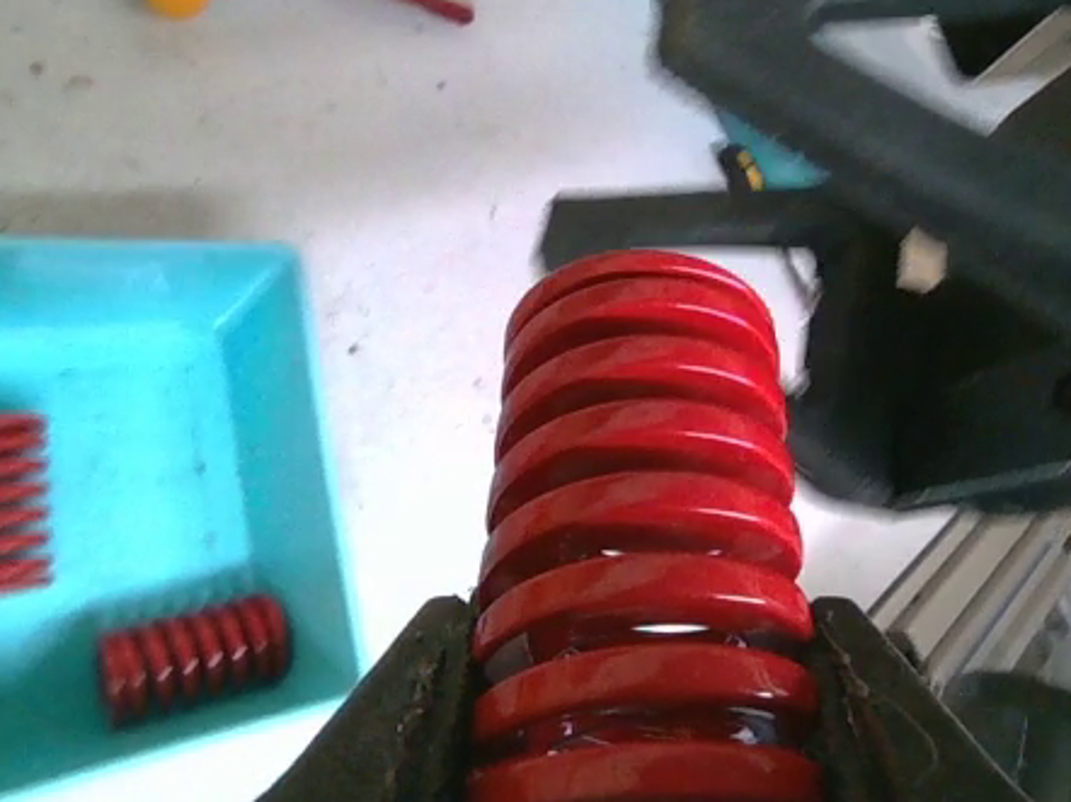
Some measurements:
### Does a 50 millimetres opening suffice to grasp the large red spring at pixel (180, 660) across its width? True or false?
true

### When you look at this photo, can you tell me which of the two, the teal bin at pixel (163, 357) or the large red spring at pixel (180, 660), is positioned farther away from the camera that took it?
the teal bin

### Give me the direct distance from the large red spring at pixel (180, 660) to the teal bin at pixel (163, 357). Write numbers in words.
one hundred nine millimetres

